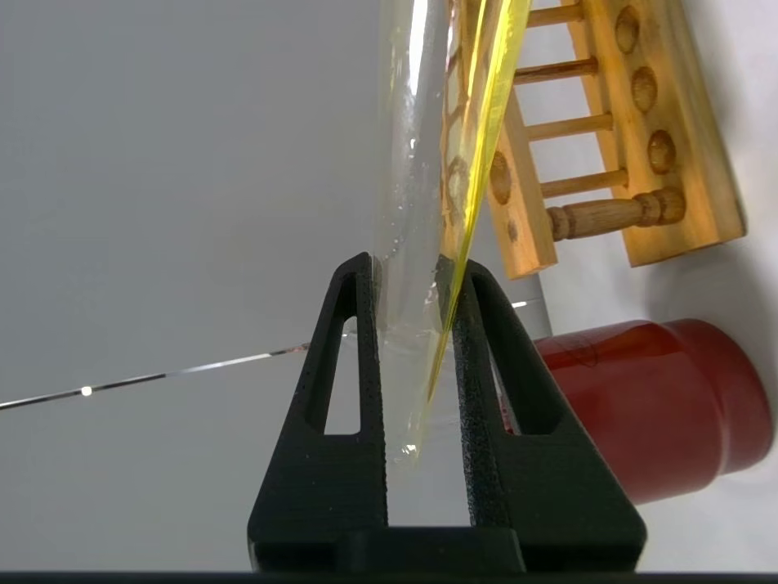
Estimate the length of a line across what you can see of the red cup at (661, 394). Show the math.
Physical span ≈ 7.3 cm
Edges: (629, 322), (703, 486)
Span in the image = √((703 − 629)² + (486 − 322)²) = 180 px
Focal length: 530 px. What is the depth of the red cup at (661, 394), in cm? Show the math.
Depth = focal length × physical span ÷ span in the image = 530 × 7.3 ÷ 180 = 21.5 cm
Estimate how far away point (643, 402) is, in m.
0.209
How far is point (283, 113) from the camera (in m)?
0.437
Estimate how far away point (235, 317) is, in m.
0.420
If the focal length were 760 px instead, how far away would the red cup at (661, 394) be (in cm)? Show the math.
Depth = focal length × physical span ÷ span in the image = 760 × 7.3 ÷ 180 = 30.8 cm
